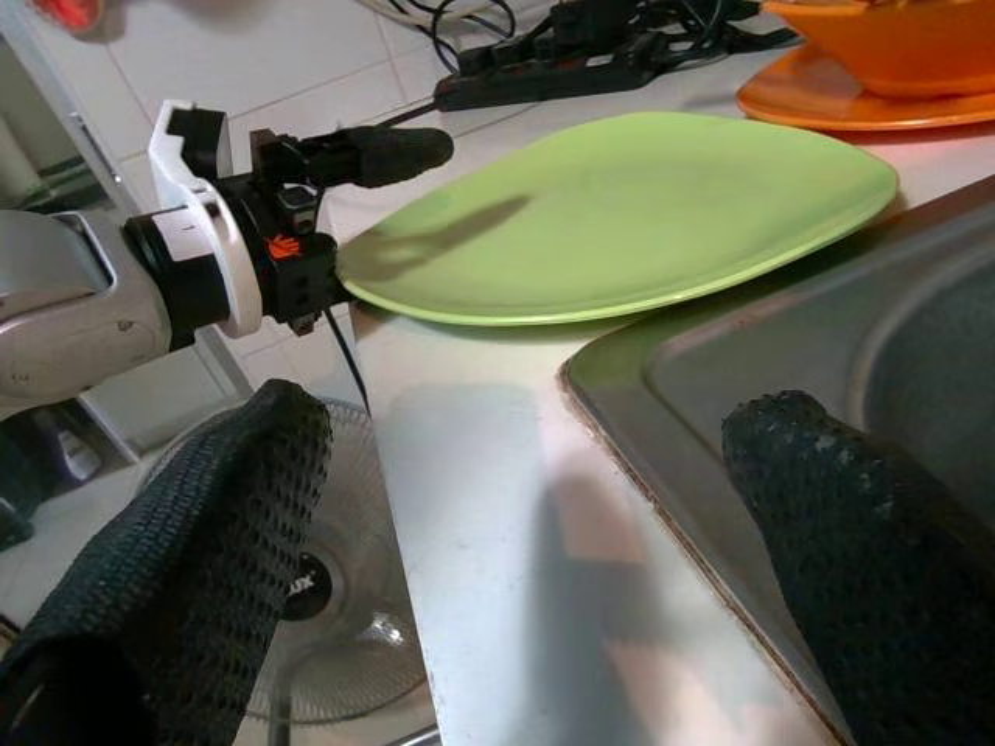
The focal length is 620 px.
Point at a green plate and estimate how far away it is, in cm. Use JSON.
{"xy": [630, 213], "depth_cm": 29.2}
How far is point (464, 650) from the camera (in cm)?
13.7
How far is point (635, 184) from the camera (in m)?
0.319
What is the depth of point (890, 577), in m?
0.064
